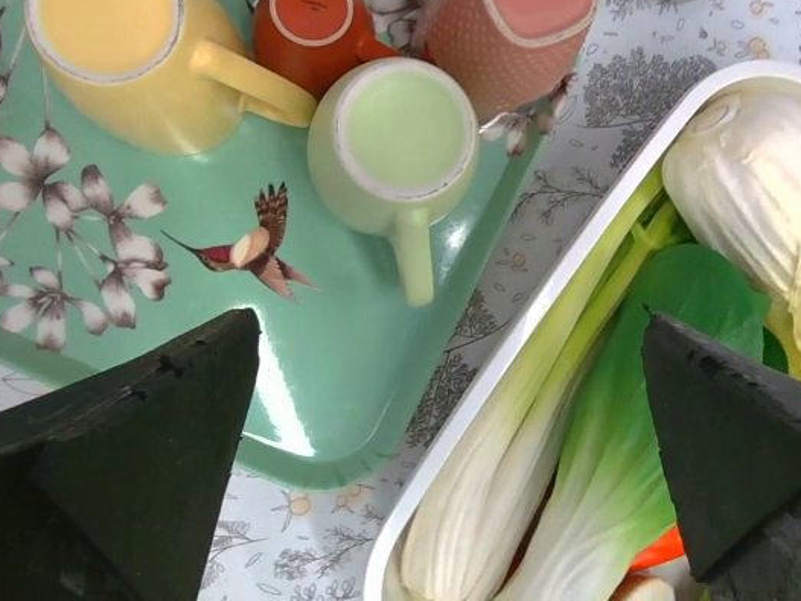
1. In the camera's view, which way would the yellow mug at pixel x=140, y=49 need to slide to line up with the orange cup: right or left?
Right
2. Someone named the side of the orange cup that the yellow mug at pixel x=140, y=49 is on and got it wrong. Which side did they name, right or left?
Right
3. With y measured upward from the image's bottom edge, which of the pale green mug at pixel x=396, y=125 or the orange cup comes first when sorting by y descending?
The orange cup
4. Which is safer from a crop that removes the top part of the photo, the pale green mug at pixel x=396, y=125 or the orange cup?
The pale green mug
